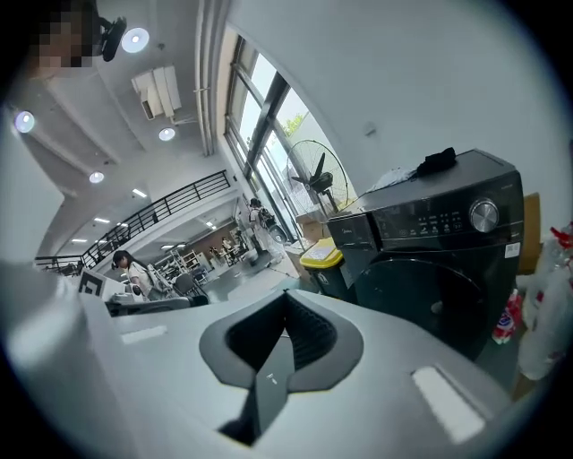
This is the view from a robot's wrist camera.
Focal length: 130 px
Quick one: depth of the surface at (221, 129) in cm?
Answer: ~377.8 centimeters.
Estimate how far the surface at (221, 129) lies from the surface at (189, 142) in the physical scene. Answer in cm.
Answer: ~178.3 centimeters.
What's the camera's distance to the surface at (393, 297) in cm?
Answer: ~38.2 centimeters.
